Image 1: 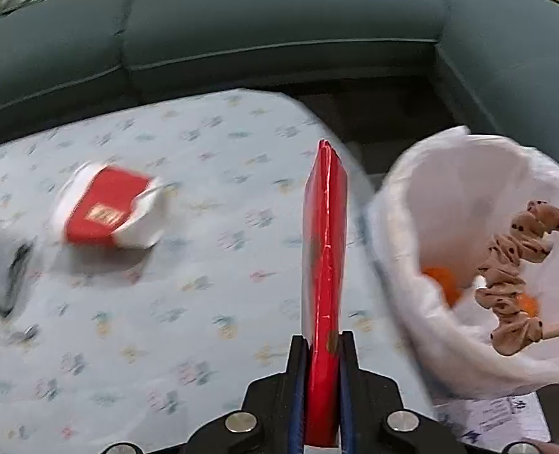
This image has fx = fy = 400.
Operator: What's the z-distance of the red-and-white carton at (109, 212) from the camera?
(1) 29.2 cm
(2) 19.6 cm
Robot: (1) 29.2 cm
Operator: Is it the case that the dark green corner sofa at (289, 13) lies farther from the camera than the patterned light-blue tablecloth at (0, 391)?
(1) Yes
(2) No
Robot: (1) Yes
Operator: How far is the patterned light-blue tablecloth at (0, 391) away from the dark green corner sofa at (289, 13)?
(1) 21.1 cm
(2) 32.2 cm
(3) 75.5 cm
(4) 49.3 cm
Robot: (3) 75.5 cm
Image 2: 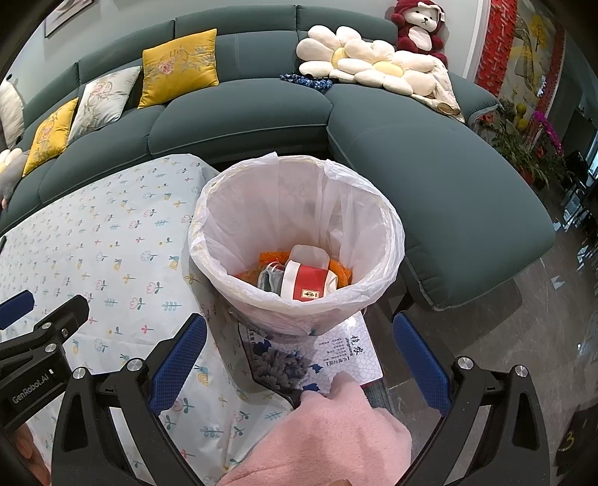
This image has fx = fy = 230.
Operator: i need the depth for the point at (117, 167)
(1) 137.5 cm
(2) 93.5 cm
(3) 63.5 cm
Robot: (3) 63.5 cm
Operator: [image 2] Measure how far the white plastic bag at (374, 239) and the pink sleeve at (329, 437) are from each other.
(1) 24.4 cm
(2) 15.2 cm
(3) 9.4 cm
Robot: (1) 24.4 cm
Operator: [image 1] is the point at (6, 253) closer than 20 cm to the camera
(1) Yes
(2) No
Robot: (2) No
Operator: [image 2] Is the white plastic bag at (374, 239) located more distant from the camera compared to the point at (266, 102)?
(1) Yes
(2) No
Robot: (2) No
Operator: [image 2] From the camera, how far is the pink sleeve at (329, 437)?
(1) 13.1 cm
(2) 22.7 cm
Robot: (1) 13.1 cm
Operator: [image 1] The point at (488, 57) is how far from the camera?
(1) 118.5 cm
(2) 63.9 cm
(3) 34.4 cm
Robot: (2) 63.9 cm
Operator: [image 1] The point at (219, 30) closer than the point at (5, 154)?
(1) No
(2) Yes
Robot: (1) No
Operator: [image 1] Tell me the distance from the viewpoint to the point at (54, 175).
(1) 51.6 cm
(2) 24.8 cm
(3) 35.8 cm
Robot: (3) 35.8 cm
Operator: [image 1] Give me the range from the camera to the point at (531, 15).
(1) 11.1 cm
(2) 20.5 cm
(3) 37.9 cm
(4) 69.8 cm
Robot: (4) 69.8 cm
